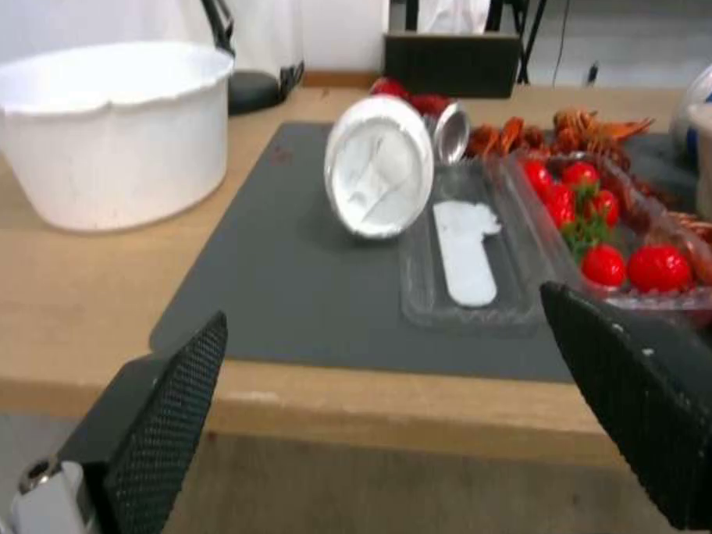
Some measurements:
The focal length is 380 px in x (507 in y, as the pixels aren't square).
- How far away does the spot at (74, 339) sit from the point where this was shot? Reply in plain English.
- Approximately 10.0 inches.
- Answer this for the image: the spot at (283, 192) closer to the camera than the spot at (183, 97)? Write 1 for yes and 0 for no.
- 0
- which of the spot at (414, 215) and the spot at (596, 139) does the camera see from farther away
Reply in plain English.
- Looks like the spot at (596, 139).
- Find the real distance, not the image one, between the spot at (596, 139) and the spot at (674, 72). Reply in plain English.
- Best guess: 118.0 inches.
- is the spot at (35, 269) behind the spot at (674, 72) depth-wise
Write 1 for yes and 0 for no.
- 0
